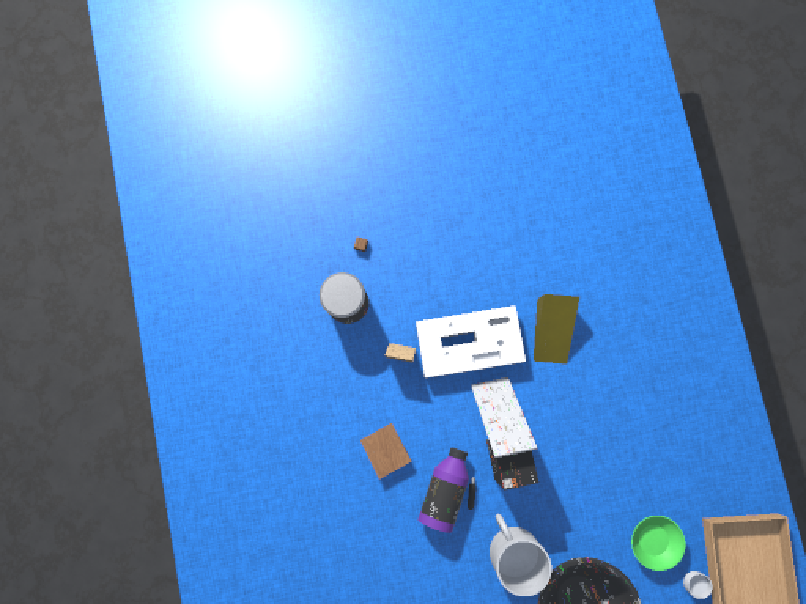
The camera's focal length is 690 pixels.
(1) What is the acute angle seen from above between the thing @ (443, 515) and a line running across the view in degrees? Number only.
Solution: 71
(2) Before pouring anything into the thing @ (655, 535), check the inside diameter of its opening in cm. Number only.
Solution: 8.4
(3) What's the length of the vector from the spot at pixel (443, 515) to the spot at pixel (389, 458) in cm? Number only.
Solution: 12.9
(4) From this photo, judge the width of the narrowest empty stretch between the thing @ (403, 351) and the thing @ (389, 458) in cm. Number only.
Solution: 10.8
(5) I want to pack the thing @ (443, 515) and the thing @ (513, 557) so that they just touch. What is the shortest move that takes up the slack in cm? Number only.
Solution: 5.9
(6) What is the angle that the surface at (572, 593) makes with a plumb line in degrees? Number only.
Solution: 90
